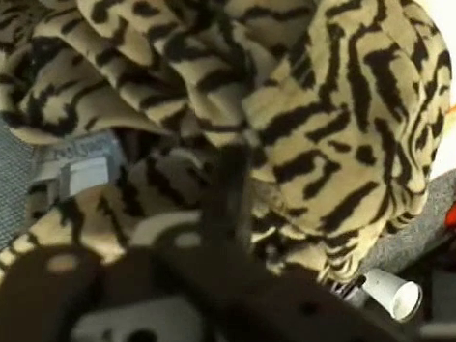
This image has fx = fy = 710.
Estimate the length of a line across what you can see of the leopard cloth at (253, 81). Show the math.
Physical span ≈ 12.0 cm
Edge pixels: (1, 114), (448, 56)
Span in the image = √((448 − 1)² + (114 − 56)²) = 451 px
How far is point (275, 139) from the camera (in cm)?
15.0
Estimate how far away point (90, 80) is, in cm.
17.7
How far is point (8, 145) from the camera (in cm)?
27.5
